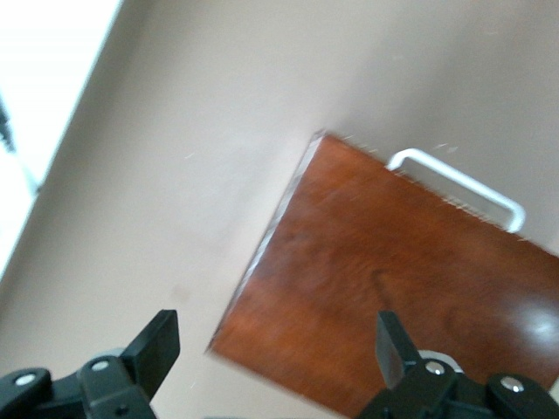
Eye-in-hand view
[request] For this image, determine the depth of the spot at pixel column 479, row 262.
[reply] 33.6 cm.
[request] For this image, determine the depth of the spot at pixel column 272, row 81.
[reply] 51.9 cm.
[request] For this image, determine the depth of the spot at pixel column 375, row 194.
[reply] 33.0 cm.
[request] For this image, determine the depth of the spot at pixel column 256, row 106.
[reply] 52.4 cm.
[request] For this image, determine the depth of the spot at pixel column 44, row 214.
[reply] 55.4 cm.
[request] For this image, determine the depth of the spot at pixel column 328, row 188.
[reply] 33.0 cm.
